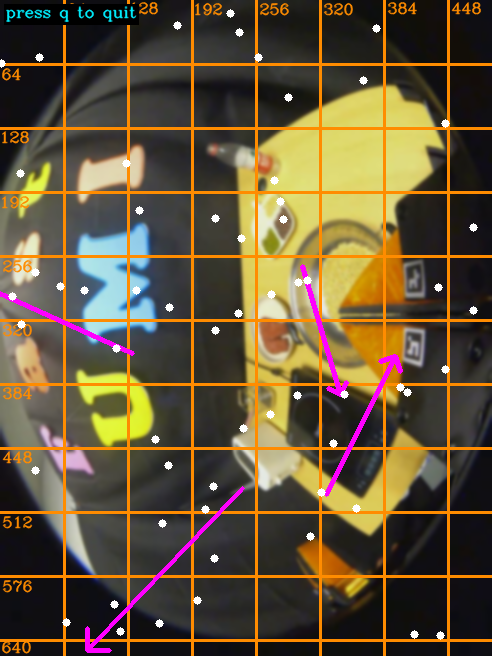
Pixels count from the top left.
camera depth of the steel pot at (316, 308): 471 millimetres
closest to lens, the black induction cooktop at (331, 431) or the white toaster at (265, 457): the black induction cooktop
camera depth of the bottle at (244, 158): 432 millimetres
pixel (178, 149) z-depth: 565 millimetres
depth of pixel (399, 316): 74 millimetres
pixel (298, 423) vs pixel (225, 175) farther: pixel (225, 175)
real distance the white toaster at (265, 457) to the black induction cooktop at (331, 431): 289 millimetres
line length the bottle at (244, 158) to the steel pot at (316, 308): 425 millimetres
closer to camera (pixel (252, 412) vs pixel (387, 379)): pixel (387, 379)
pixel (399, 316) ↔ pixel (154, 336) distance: 735 millimetres
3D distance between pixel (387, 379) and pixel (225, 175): 860 millimetres
